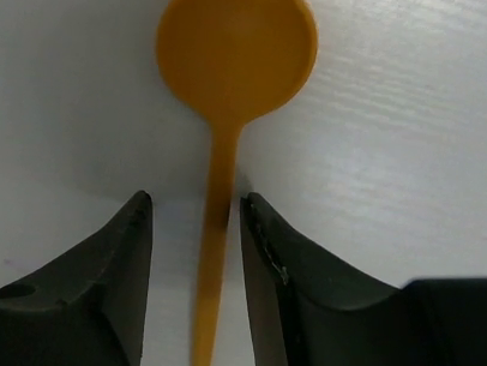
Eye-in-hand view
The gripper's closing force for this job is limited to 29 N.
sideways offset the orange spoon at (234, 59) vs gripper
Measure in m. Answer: 0.01m to the right
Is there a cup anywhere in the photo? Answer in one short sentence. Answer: No, there is no cup in view.
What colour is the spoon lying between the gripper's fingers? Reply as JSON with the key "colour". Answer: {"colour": "orange"}
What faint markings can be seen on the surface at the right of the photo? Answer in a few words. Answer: Faint pale streaks of shine
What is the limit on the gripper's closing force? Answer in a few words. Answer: 29 N
